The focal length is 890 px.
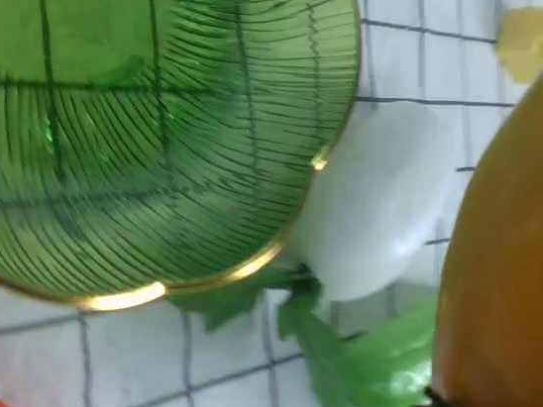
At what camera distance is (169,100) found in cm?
35.9

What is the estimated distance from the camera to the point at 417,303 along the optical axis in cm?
46.2

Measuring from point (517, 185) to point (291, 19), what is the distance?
295 millimetres

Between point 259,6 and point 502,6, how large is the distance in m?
0.290

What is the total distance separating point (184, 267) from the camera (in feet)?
1.049

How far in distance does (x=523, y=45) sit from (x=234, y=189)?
0.925 feet

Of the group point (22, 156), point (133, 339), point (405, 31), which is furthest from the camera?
point (405, 31)

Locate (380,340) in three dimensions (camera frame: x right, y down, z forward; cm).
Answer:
(5.1, 6.5, 41.9)

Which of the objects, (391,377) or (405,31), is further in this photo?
(405,31)

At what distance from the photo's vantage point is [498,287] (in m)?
0.098

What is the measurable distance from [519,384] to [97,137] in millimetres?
261

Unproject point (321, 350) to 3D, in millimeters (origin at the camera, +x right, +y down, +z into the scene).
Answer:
(22, 65, 394)

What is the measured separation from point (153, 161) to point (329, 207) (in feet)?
0.269

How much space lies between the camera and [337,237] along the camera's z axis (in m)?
0.386

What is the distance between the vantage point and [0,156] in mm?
306

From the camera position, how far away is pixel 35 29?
1.068 ft

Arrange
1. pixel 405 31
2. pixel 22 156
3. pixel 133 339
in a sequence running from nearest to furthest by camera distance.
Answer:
1. pixel 22 156
2. pixel 133 339
3. pixel 405 31

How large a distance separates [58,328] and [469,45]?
0.349 metres

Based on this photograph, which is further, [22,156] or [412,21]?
[412,21]

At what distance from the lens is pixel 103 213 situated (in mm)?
319

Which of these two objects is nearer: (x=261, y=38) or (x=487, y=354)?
(x=487, y=354)

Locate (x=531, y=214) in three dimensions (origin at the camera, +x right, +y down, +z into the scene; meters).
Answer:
(0.028, 0.001, 0.095)

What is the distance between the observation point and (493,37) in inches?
23.68
